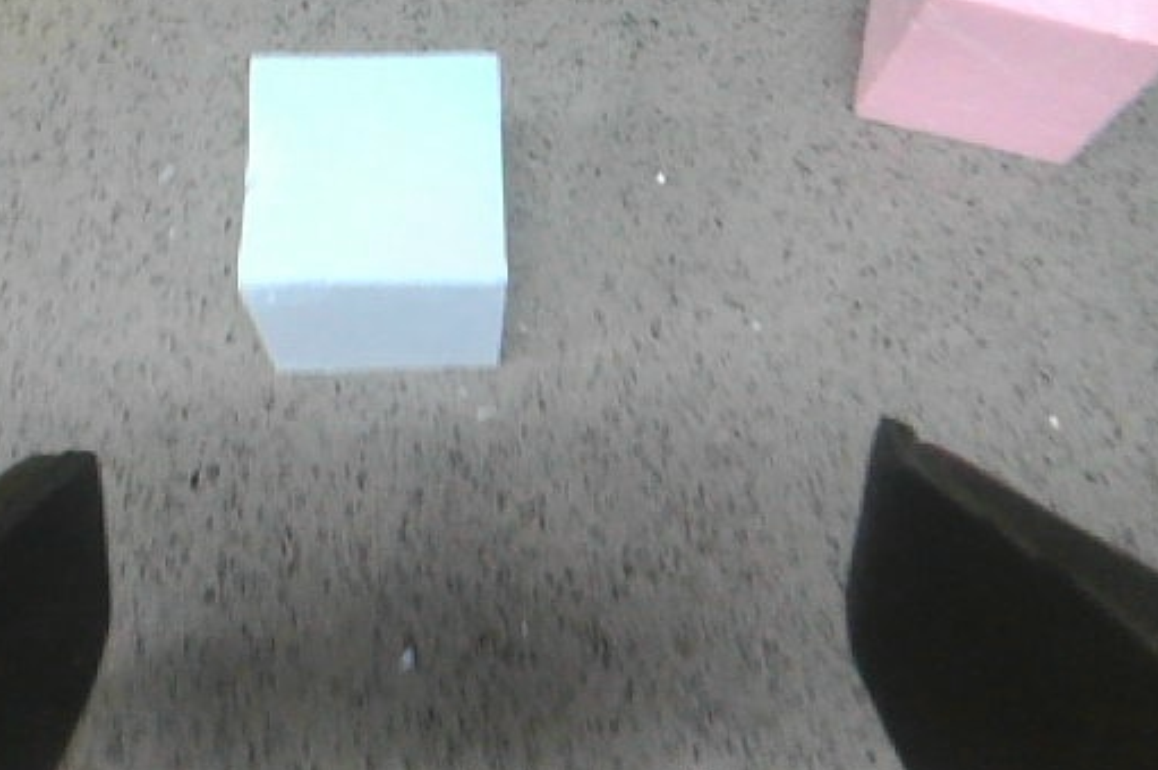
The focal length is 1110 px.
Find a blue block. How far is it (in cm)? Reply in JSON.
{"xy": [375, 250], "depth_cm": 24.5}
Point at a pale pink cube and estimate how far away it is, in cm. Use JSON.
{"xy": [1029, 12], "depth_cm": 27.9}
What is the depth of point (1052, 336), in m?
0.307
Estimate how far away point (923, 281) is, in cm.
31.3
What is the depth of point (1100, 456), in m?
0.293
